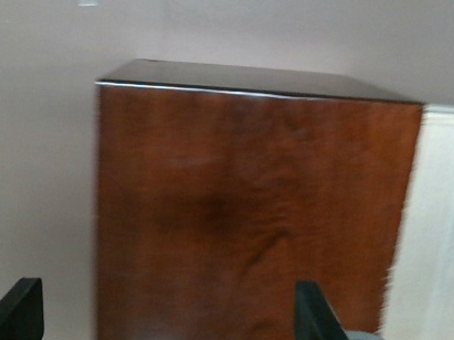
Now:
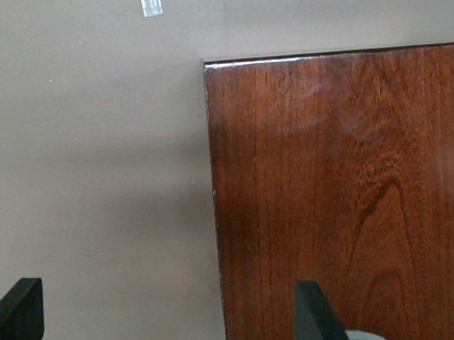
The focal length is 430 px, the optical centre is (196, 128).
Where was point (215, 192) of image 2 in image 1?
[98, 217]
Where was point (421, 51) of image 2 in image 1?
[333, 102]
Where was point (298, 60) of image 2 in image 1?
[200, 91]
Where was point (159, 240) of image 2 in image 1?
[70, 237]
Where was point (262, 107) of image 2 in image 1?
[155, 137]
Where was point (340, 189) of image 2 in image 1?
[229, 232]
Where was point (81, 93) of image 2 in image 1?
[3, 75]
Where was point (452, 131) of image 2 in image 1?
[354, 191]
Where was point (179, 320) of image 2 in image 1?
[82, 319]
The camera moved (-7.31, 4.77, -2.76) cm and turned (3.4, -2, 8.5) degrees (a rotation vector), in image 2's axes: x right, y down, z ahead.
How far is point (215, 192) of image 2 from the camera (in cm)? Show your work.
Match in image 1: (98, 217)
Lens distortion: small
With the camera's turn undone = (98, 217) rotated by (-3.4, 2, -8.5) degrees = (128, 256)
Disparity in x = 128 - 215 = -87 px
Pixels from centre = 128 - 196 = -68 px
Depth = (focal length · move right - pixels from centre · move ahead) / disparity = (430 · (-7.31) - (-68) · (-2.76)) / (-87) = (-3143.3 - 187.68) / (-87) = -3330.98 / (-87) = 38.3 cm
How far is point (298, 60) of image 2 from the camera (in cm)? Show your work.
Match in image 1: (200, 91)
Lens distortion: small
With the camera's turn undone = (200, 91) rotated by (-3.4, 2, -8.5) degrees = (211, 115)
Disparity in x = 211 - 298 = -87 px
Pixels from centre = 211 - 196 = 15 px
Depth = (focal length · move right - pixels from centre · move ahead) / disparity = (430 · (-7.31) - 15 · (-2.76)) / (-87) = (-3143.3 - (-41.4)) / (-87) = -3101.9 / (-87) = 35.7 cm
